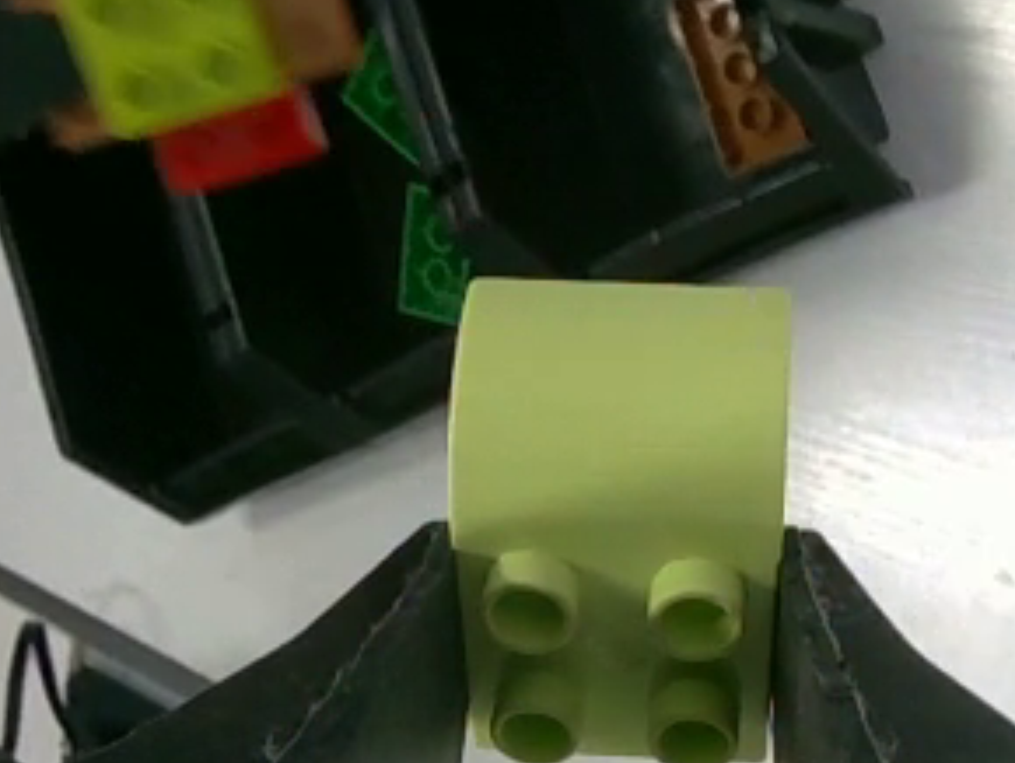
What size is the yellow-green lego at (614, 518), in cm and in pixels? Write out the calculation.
Physical size ~ 4.9 cm
Opposite edges: (605, 754), (624, 285)
Apparent size = sqrt((624 - 605)**2 + (754 - 285)**2) = 469 px
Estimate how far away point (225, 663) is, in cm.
63.6
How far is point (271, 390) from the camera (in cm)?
50.4
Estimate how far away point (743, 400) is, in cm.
13.0
